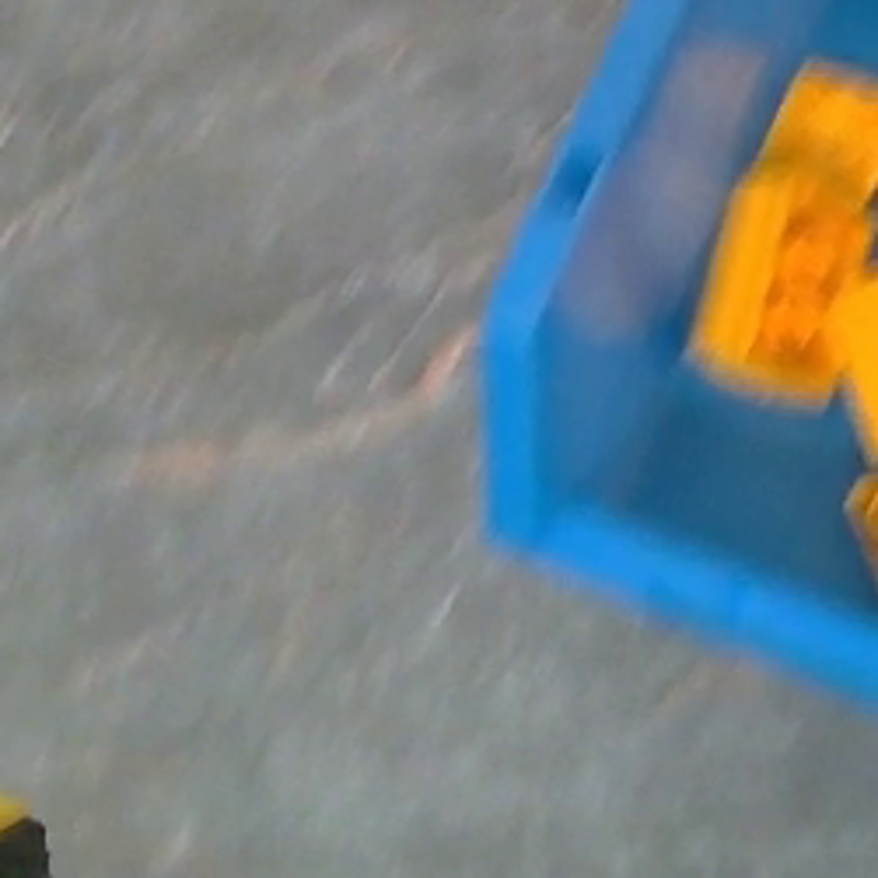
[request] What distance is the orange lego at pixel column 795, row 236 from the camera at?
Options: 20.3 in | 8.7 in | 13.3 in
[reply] 13.3 in
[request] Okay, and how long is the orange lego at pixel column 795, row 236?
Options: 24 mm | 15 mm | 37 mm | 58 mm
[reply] 58 mm
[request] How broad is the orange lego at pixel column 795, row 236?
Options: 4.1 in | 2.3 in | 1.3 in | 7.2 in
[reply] 1.3 in
